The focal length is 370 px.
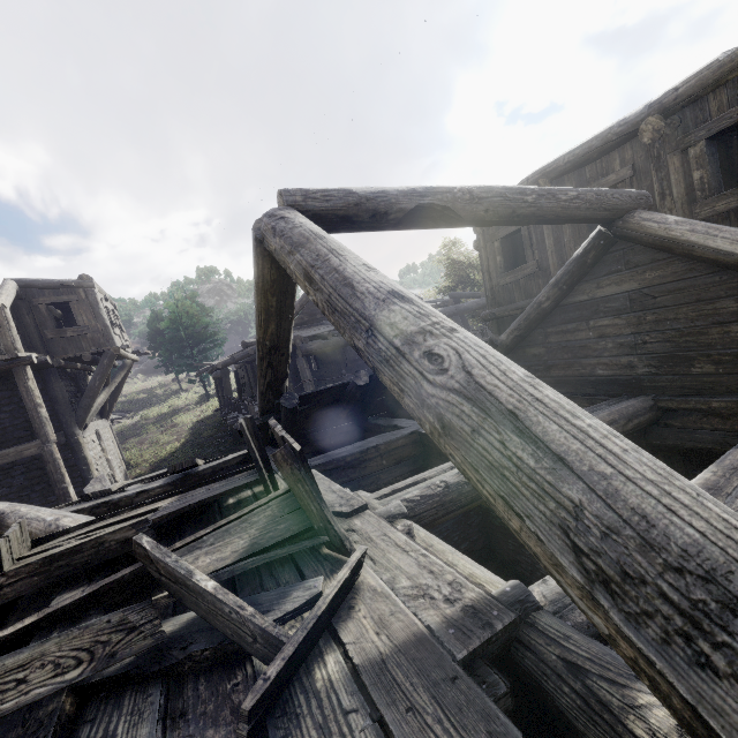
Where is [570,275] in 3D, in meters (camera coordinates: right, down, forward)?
(3.17, -1.48, 5.80)

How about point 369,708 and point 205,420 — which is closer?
point 369,708

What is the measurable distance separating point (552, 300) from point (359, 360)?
12679 mm

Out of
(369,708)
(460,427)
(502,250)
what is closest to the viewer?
(460,427)

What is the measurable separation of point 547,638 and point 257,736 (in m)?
1.31

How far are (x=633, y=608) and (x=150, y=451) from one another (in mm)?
25430

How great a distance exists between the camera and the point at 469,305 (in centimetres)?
1945

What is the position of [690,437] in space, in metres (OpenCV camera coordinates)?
(4.08, 0.87, 4.68)

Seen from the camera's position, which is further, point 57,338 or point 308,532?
point 57,338

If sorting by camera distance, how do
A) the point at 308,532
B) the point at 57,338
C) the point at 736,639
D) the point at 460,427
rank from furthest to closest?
the point at 57,338
the point at 308,532
the point at 460,427
the point at 736,639

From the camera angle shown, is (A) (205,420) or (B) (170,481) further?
(A) (205,420)

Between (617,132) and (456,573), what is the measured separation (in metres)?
8.68

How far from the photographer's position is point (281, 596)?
2.17 m

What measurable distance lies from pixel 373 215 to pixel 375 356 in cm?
261

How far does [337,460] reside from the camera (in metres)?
5.40

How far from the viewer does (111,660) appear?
1.72 m

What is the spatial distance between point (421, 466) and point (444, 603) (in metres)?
3.97

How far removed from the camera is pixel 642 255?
4.97m

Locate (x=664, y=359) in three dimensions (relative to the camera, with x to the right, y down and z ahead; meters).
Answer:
(3.94, -0.13, 4.92)

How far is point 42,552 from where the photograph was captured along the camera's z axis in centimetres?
320

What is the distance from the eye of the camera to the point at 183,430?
2411cm

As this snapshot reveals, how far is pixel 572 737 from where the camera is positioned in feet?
4.80

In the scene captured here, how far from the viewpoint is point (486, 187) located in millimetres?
4285
